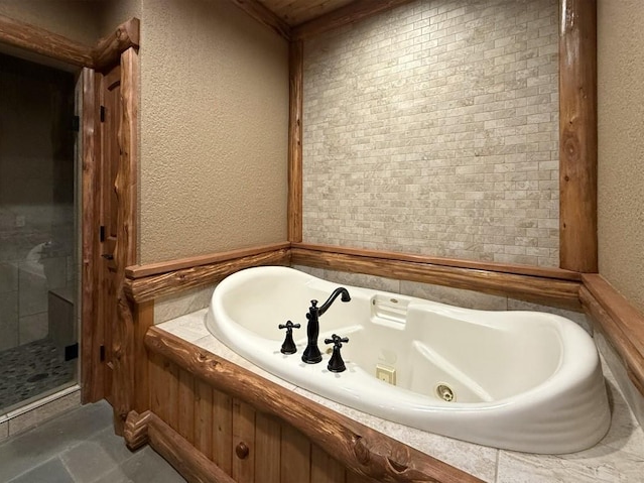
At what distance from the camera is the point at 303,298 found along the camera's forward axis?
203cm

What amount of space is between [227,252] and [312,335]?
3.33 feet

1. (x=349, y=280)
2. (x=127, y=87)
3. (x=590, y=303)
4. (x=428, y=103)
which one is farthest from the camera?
(x=349, y=280)

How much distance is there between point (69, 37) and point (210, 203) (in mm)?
1185

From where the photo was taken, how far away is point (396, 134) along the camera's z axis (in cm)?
194

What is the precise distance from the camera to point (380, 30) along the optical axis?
6.54 ft

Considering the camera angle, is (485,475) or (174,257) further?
(174,257)

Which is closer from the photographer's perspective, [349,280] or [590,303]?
[590,303]

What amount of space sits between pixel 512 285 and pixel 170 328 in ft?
5.98

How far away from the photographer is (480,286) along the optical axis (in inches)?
65.1

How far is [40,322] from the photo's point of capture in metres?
2.44

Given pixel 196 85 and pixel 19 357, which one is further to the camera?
pixel 19 357

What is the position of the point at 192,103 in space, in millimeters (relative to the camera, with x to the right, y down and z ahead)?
(-762, -816, 1730)

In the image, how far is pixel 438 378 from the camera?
4.82 feet

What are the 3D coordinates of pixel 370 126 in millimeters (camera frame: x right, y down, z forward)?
(337, -802, 2045)

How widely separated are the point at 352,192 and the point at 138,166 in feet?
4.39

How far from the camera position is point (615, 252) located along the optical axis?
43.8 inches

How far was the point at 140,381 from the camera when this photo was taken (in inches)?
61.8

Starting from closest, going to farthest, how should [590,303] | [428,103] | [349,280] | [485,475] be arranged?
[485,475] → [590,303] → [428,103] → [349,280]

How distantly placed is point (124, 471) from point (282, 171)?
2.06 m

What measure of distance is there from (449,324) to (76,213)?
237 cm

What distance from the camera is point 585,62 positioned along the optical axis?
139cm

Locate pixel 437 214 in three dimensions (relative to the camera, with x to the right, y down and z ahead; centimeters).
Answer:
(72, -17, 183)
